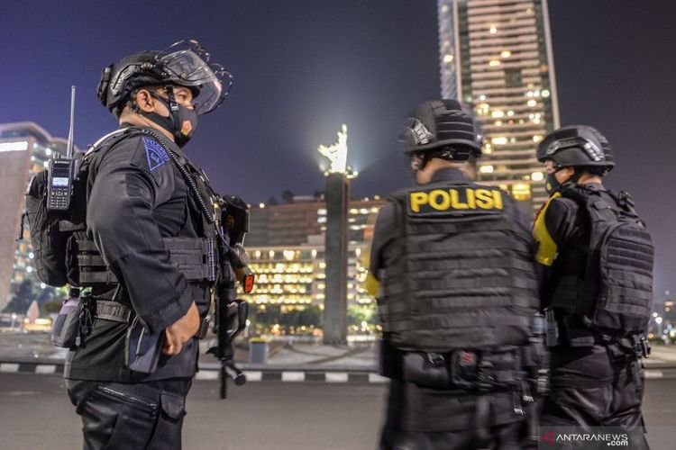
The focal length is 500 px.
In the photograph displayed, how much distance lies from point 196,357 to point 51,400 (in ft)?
20.3

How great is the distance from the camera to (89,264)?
2.01m

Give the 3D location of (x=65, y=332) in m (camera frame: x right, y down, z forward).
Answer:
(-1.11, 0.44, 2.01)

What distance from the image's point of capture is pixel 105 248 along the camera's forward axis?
1.78 meters

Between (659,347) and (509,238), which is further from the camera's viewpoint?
(659,347)

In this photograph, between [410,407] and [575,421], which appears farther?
[575,421]

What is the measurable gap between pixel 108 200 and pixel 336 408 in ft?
18.3

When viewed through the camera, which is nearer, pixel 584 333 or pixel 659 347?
pixel 584 333

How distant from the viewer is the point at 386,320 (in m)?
2.06

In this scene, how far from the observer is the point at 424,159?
225 centimetres

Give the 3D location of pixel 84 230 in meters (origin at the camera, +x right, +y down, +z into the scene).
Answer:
(-1.10, 0.03, 2.14)

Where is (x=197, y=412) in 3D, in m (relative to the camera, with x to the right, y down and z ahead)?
(-1.75, 2.34, 6.18)

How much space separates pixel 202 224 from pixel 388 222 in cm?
81

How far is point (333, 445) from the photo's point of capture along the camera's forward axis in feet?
15.3

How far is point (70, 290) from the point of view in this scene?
2230mm

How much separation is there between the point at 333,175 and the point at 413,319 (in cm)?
2325

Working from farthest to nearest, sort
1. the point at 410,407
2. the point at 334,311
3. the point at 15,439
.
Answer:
1. the point at 334,311
2. the point at 15,439
3. the point at 410,407

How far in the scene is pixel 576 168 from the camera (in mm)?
3295

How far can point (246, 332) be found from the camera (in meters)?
47.1

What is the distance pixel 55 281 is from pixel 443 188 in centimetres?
180

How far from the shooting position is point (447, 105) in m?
2.27

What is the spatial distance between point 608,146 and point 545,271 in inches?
42.1

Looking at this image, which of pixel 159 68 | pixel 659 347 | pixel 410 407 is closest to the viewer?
pixel 410 407
